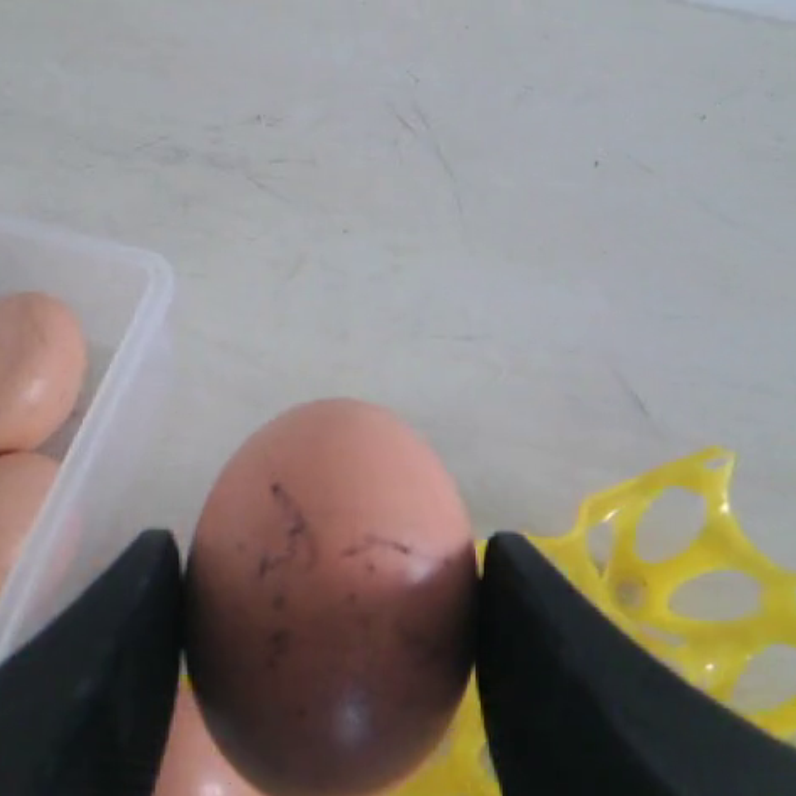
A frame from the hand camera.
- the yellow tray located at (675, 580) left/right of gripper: right
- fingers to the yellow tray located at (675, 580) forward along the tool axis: 11.4cm
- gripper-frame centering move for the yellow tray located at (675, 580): 10.5cm to the right / 7.8cm down
